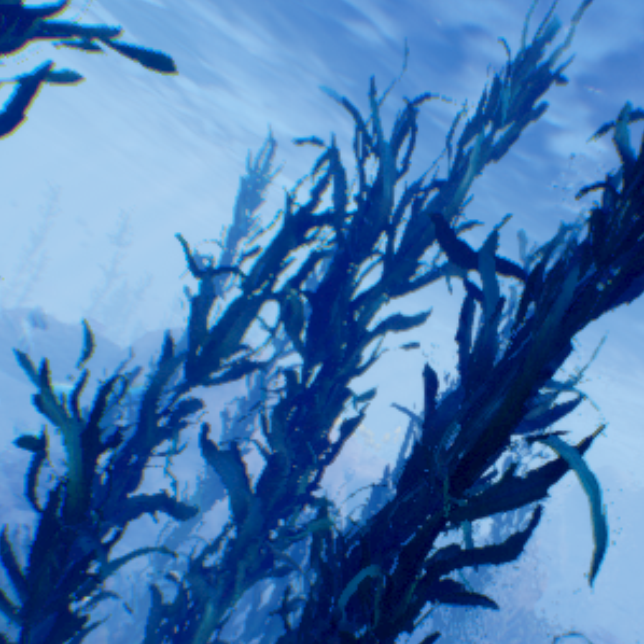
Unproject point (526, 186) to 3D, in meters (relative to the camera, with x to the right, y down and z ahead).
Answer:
(5.41, -3.43, 18.37)

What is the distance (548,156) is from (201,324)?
12894 mm

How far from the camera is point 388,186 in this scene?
5.37 m

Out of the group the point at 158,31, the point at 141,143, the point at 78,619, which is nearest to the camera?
the point at 78,619

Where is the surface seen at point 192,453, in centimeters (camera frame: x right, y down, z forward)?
(-358, 390, 2034)

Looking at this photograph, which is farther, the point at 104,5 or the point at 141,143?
the point at 141,143

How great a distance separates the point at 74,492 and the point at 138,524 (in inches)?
631

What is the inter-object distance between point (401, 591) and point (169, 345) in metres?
3.02

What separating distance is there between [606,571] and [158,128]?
3207 centimetres

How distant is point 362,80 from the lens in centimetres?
1860

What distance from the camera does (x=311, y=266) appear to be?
5490 millimetres

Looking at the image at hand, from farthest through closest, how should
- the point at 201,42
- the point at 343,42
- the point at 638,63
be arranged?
the point at 201,42 → the point at 343,42 → the point at 638,63

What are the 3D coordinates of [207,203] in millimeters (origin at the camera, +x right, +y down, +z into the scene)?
(-8157, -8352, 58570)

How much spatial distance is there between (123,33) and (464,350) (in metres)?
26.0

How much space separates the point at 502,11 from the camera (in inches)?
488

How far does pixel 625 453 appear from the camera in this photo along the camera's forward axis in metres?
65.4

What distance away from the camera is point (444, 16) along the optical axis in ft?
44.8

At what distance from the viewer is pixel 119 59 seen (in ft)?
102

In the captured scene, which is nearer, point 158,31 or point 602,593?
point 158,31

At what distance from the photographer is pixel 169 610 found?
17.3 ft

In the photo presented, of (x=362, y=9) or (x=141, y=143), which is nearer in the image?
(x=362, y=9)

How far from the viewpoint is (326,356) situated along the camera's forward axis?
572 cm

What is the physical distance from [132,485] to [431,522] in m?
3.23
